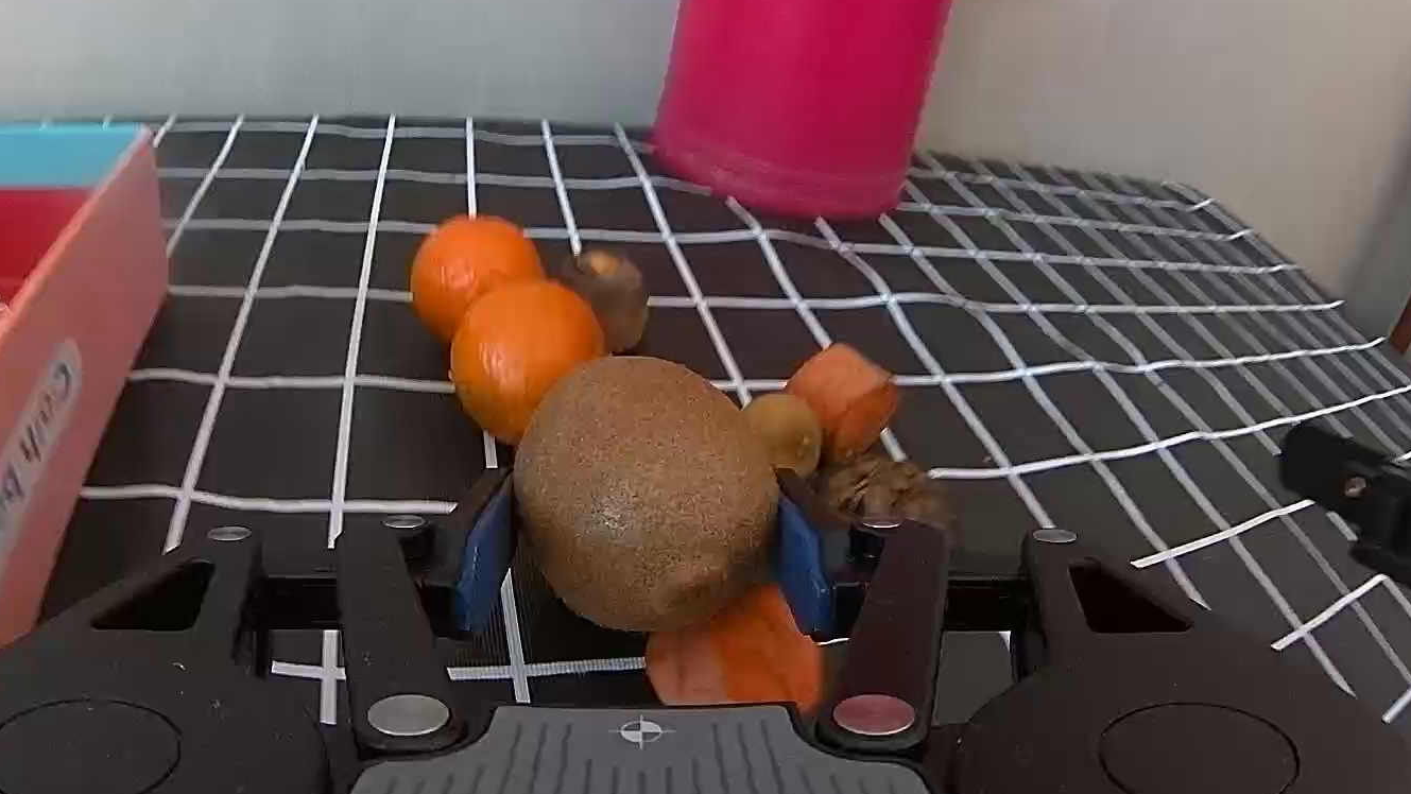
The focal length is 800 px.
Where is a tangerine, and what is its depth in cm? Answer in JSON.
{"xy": [474, 254], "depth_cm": 21.8}
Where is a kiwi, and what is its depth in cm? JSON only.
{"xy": [644, 488], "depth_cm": 12.4}
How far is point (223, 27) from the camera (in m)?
0.374
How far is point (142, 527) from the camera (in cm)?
15.5
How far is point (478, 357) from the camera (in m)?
0.189
